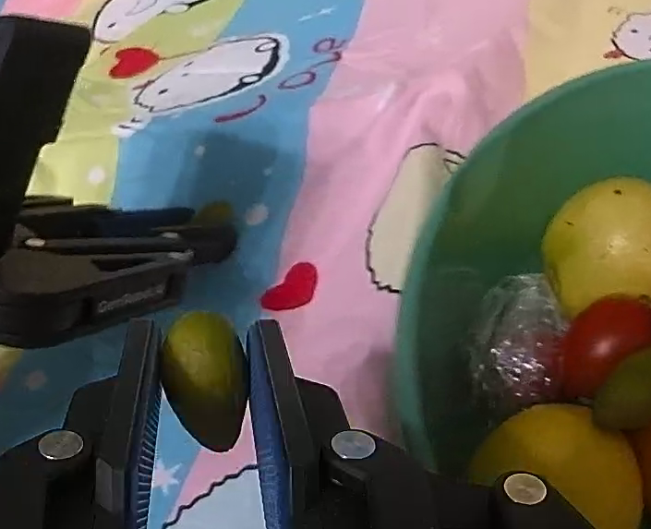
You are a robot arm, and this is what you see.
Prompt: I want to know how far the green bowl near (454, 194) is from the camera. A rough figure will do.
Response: Approximately 0.16 m.

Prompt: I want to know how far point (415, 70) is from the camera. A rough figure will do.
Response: Approximately 0.30 m.

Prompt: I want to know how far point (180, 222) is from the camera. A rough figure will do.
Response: Approximately 0.28 m.

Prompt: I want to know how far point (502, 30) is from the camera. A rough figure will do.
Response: Approximately 0.30 m.

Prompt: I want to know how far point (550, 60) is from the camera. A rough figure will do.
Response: Approximately 0.30 m.

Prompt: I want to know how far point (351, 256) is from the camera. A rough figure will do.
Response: Approximately 0.24 m.

